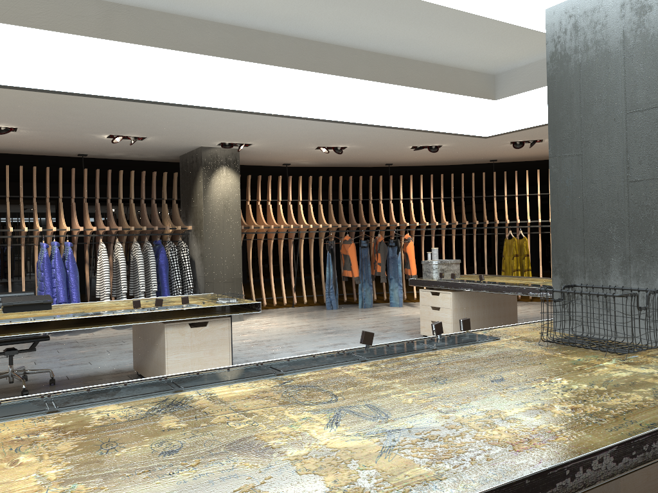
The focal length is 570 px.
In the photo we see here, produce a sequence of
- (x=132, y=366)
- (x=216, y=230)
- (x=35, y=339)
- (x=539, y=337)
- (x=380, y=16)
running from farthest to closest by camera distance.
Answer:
(x=216, y=230) → (x=132, y=366) → (x=35, y=339) → (x=380, y=16) → (x=539, y=337)

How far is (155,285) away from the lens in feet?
28.2

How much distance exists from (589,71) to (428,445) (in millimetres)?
2304

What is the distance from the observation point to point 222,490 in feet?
4.07

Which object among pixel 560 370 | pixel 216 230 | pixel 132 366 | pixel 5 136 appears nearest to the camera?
pixel 560 370

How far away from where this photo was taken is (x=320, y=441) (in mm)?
1520

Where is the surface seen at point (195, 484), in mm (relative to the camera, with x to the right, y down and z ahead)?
(-298, 553, 1272)

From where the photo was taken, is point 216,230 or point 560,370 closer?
point 560,370

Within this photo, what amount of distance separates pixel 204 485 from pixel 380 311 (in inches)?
346

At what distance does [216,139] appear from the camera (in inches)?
327

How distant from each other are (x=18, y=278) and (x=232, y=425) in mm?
15103

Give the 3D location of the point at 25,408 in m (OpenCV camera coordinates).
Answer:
(-0.99, 0.56, 1.86)

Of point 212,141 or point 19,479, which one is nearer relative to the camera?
point 19,479

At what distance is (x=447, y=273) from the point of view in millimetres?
7206

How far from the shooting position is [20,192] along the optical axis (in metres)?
8.67

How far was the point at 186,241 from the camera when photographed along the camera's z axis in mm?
9550

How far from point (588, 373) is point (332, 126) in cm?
577

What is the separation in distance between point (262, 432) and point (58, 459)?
0.52m

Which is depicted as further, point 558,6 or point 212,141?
point 212,141

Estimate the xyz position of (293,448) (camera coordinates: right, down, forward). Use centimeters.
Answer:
(-9, 55, 148)

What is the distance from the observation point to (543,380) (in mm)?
2097

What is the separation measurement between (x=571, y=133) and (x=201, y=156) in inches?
264

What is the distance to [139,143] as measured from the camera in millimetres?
8469
